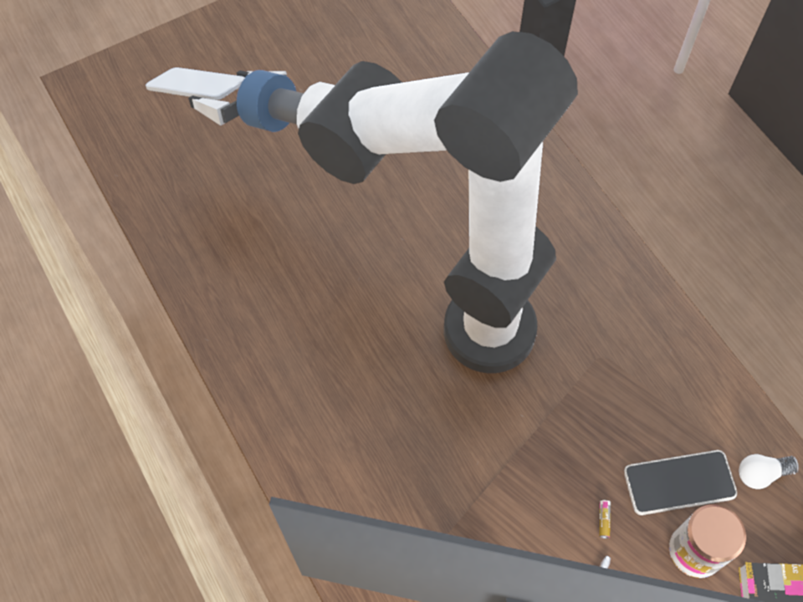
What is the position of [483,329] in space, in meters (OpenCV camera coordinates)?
(0.117, 0.040, 1.439)

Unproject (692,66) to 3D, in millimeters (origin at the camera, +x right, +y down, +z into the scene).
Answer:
(840, -678, 2903)

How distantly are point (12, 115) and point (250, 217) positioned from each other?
1.528 meters

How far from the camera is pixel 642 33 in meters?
2.959

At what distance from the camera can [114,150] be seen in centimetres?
168.9

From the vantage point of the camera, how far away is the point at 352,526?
0.952 metres

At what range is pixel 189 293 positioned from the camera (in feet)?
5.147

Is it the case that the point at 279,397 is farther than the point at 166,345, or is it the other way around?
the point at 166,345

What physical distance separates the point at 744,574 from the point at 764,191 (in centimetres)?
159.6

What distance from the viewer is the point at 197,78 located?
1478mm

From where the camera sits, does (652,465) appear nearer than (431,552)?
No

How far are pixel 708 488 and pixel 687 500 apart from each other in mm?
37

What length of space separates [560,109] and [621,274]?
0.583 metres

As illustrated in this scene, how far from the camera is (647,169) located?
2746 mm

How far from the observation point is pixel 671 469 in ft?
4.689

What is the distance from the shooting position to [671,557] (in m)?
1.378

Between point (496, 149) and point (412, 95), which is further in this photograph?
point (412, 95)

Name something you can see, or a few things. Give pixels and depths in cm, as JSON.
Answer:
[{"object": "can", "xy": [707, 541], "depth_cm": 128.2}, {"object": "phone", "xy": [195, 84], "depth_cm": 146.0}]
